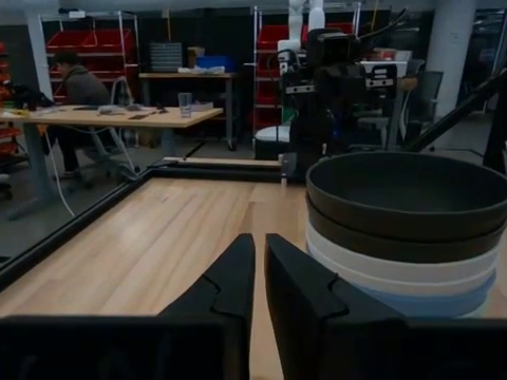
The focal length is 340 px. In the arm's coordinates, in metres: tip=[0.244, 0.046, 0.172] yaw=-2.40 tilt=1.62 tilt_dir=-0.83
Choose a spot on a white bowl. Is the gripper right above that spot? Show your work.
White bowl: at (394, 270)
Where the gripper would land: below the image
Gap right in the image ~ 0.109 m
Gap up in the image ~ 0.128 m
Image right, in the arm's axes = (cos(yaw), sin(yaw)) = (cos(-2.40), sin(-2.40)) = (-0.737, -0.675)
Image up, in the arm's axes = (-sin(yaw), cos(yaw)) = (0.675, -0.737)
Move = gap right * image right + gap up * image up = 0.109 * (-0.737, -0.675) + 0.128 * (0.675, -0.737) = (0.006, -0.168) m
Goal = tip + move = (0.244, 0.046) + (0.006, -0.168) = (0.250, -0.122) m
Length of the move = sqrt(0.006**2 + (-0.168)**2) = 0.168 m
Lined up (within 0.02 m)? 0.168 >= 0.02, so no
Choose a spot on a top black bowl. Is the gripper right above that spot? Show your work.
Top black bowl: at (413, 196)
Where the gripper would land: below the image
Gap right in the image ~ 0.167 m
Gap up in the image ~ 0.225 m
Image right, in the arm's axes = (cos(yaw), sin(yaw)) = (cos(-2.40), sin(-2.40)) = (-0.737, -0.675)
Image up, in the arm's axes = (-sin(yaw), cos(yaw)) = (0.675, -0.737)
Move = gap right * image right + gap up * image up = 0.167 * (-0.737, -0.675) + 0.225 * (0.675, -0.737) = (0.029, -0.279) m
Goal = tip + move = (0.244, 0.046) + (0.029, -0.279) = (0.273, -0.233) m
Length of the move = sqrt(0.029**2 + (-0.279)**2) = 0.281 m
Lined up (within 0.02 m)? 0.281 >= 0.02, so no
